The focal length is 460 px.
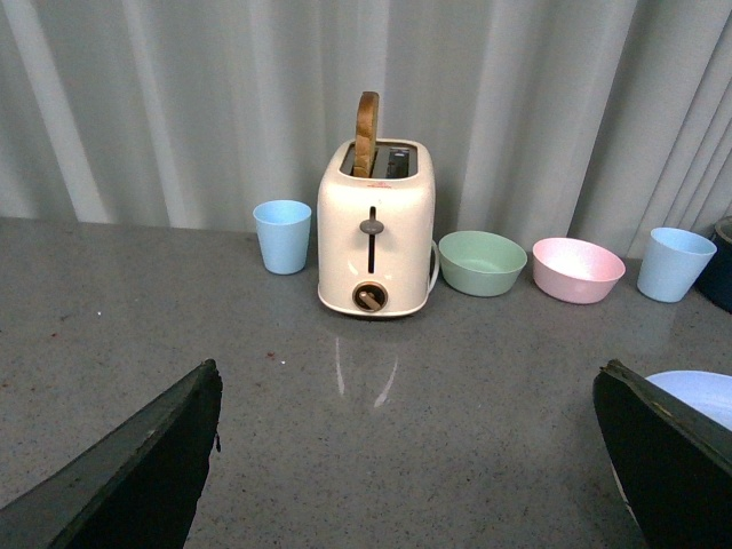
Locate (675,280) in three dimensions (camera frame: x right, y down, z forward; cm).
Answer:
(41.6, -0.1, 60.7)

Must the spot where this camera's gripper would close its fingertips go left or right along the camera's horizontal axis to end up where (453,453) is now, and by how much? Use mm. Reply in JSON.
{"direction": "right", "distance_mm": 68}

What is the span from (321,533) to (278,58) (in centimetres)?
55.6

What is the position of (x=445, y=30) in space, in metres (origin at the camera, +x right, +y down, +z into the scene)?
(0.107, -0.335, 0.605)

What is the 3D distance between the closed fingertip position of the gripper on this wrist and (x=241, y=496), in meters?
0.311

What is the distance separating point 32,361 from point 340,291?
1.103ft

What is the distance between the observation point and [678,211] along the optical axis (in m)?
0.680

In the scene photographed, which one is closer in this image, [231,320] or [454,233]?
[231,320]

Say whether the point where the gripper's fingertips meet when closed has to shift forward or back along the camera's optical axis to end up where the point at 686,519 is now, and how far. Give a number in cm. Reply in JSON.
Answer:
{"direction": "back", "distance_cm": 2.6}

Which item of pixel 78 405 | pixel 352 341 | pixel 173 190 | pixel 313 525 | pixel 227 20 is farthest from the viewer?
pixel 173 190

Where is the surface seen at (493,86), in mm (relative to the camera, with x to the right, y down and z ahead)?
(171, -261, 607)

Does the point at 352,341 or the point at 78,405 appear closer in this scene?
the point at 78,405

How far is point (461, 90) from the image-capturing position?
631mm

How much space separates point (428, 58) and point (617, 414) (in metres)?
0.635

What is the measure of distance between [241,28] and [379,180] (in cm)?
29.8

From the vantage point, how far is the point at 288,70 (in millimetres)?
619

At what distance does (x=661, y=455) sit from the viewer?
80mm

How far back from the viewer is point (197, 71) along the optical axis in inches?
25.25

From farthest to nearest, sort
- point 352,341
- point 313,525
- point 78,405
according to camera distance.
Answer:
1. point 352,341
2. point 78,405
3. point 313,525

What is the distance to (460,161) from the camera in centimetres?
67.6

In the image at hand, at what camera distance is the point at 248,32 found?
1.909ft

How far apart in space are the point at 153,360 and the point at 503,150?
0.544m

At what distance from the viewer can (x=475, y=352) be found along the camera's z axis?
1.701ft

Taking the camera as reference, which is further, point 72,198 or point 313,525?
point 72,198

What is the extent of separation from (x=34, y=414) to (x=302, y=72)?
0.517 m

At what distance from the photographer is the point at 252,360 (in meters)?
0.492

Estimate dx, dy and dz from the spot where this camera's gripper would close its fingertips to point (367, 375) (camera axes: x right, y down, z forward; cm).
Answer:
(-0.7, 7.7, 37.7)
